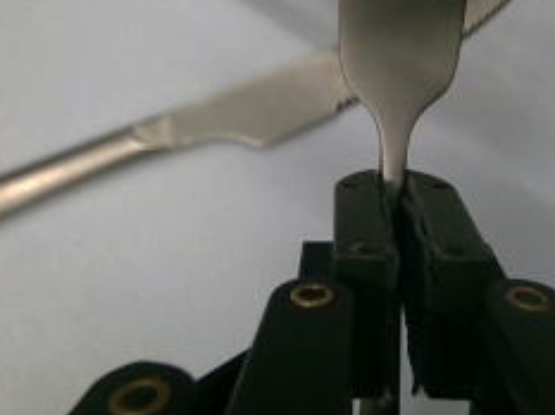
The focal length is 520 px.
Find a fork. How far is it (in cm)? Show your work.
Position in the image: (398, 5)
Edge pixels: (341, 39), (457, 52)
Size in pixels = sqrt((457 - 341)^2 + (52 - 39)^2) = 117 px
Real size: about 2.2 cm
Depth = focal length * real size / size in pixels = 520 * 2.2 / 117 = 9.8 cm
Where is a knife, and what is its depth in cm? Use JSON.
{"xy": [291, 98], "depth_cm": 15.9}
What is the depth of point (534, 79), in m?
0.158
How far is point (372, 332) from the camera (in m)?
0.075
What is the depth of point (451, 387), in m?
0.076
